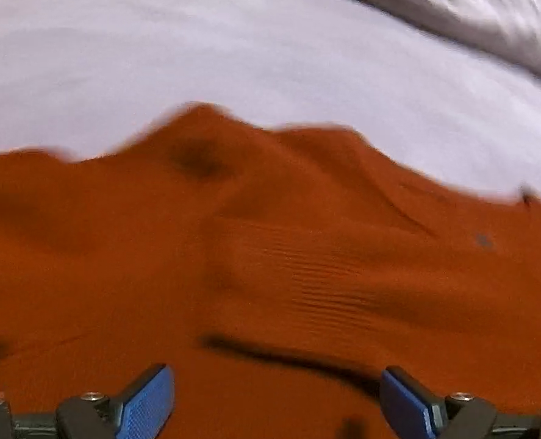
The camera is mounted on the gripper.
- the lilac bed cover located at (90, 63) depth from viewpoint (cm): 29.9
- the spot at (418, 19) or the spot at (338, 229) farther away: spot at (418, 19)
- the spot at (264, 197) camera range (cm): 22.5
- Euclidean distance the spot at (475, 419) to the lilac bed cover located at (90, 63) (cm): 31.8
